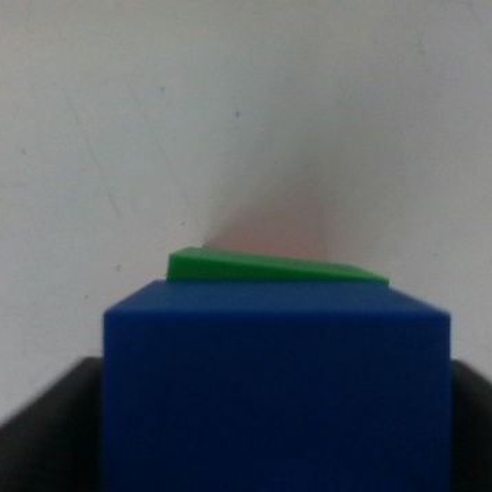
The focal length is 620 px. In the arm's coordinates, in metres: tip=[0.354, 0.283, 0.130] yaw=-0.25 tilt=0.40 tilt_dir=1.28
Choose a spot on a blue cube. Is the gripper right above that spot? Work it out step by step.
Blue cube: pixel (275, 398)
Spot straight below the gripper: (260, 415)
Error right in the image ≈ 0.002 m
Error up in the image ≈ 0.006 m
Image right, in the arm's axes = (cos(yaw), sin(yaw)) = (cos(-0.25), sin(-0.25)) = (0.969, -0.247)
Image up, in the arm's axes = (-sin(yaw), cos(yaw)) = (0.247, 0.969)
Move = error right · image right + error up · image up = 0.002 · (0.969, -0.247) + 0.006 · (0.247, 0.969) = (0.003, 0.005) m
Goal = tip + move = (0.354, 0.283) + (0.003, 0.005) = (0.357, 0.288) m
Length of the move = √(0.003² + 0.005²) = 0.006 m
Lined up (within 0.02 m)? 0.006 < 0.02, so yes
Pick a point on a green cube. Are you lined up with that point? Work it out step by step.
Green cube: pixel (272, 267)
Spot straight below the gripper: (260, 415)
Error right in the image ≈ 0.011 m
Error up in the image ≈ 0.031 m
Image right, in the arm's axes = (cos(yaw), sin(yaw)) = (cos(-0.25), sin(-0.25)) = (0.969, -0.247)
Image up, in the arm's axes = (-sin(yaw), cos(yaw)) = (0.247, 0.969)
Move = error right · image right + error up · image up = 0.011 · (0.969, -0.247) + 0.031 · (0.247, 0.969) = (0.018, 0.027) m
Goal = tip + move = (0.354, 0.283) + (0.018, 0.027) = (0.372, 0.310) m
Length of the move = √(0.018² + 0.027²) = 0.032 m
Lined up (within 0.02 m)? 0.032 ≥ 0.02, so no
